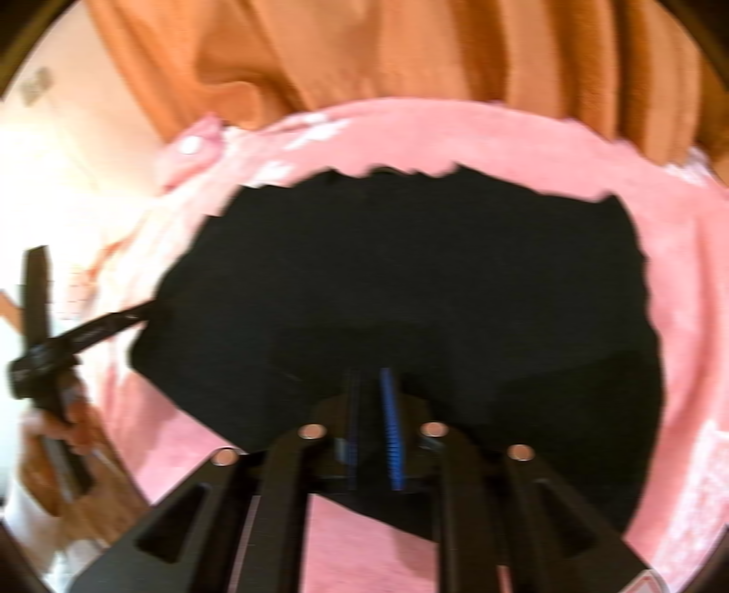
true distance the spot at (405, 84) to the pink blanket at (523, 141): 0.216 meters
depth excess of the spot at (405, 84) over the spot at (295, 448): 0.268 meters
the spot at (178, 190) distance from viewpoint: 0.523 meters
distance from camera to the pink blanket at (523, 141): 0.263 meters
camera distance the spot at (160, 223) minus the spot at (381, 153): 0.117 meters
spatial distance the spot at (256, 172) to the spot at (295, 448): 0.484 meters
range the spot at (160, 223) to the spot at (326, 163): 0.387 meters
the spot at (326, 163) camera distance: 0.369 meters
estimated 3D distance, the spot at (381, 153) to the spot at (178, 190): 0.519 meters
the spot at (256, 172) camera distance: 0.427 meters
